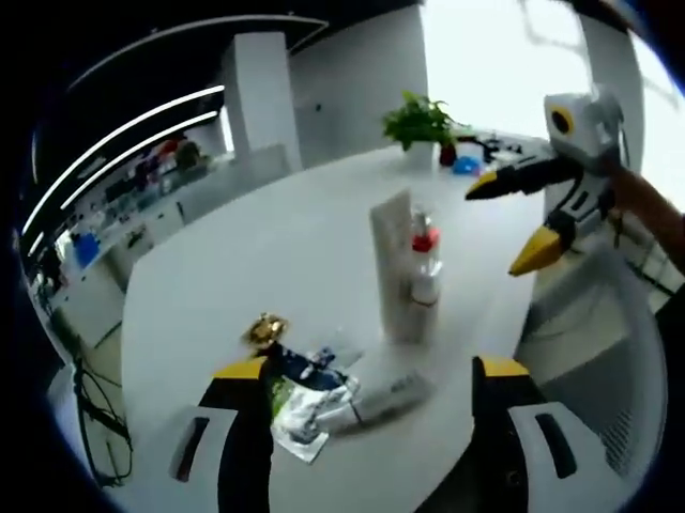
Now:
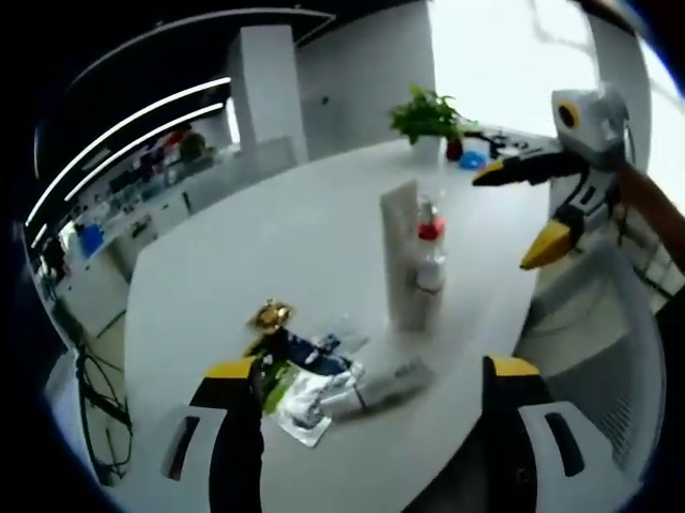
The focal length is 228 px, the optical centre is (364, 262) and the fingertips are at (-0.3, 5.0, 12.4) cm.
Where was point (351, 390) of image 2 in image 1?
[347, 405]
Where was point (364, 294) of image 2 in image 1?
[358, 306]
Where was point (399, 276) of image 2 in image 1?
[393, 288]
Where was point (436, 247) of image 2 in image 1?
[430, 258]
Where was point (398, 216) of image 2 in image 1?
[390, 229]
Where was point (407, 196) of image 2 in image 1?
[399, 207]
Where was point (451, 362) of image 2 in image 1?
[448, 374]
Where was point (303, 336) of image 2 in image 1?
[297, 350]
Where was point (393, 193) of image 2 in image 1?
[384, 206]
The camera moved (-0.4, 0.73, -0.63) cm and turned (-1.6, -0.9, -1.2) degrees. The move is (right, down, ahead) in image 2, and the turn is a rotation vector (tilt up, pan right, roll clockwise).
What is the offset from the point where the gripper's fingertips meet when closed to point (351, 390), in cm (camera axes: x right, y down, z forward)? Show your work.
Same point in image 1: (347, 405)
Lens distortion: too large to triangulate
Estimated depth ~ 20.4 cm
Right of the camera ~ -1.3 cm
Down from the camera ~ 12.9 cm
Offset = (right, down, depth) - fingertips = (-1.3, 12.9, 20.4) - (-0.3, 5.0, 12.4) = (-1.0, 7.9, 8.0) cm
Would closing now pinch that exact spot? no
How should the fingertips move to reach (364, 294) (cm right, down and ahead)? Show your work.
Same point in image 1: (358, 306)
Lens distortion: small
With the camera's turn undone = (358, 306) rotated by (1.6, 0.9, 1.2) degrees = (361, 299)
Shift in y = 299 - 294 = 5 px, too small to triangulate
Estimated depth ~ 34.9 cm
Right of the camera = (x - centre x) * depth / focal length = (364 - 364) * 34.9 / 228 = 0.0 cm
Down from the camera = (y - centre y) * depth / focal length = (294 - 262) * 34.9 / 228 = 4.9 cm
Offset = (right, down, depth) - fingertips = (0.0, 4.9, 34.9) - (-0.3, 5.0, 12.4) = (0.3, -0.1, 22.5) cm
Would closing now pinch that exact spot? no
